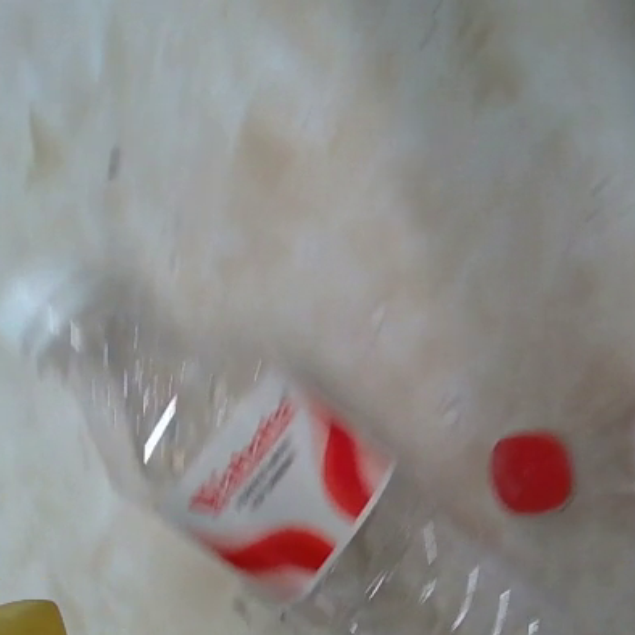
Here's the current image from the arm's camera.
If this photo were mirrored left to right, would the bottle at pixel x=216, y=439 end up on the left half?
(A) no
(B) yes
(A)
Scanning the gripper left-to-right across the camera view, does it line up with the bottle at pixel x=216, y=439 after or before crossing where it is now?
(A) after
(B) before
(B)
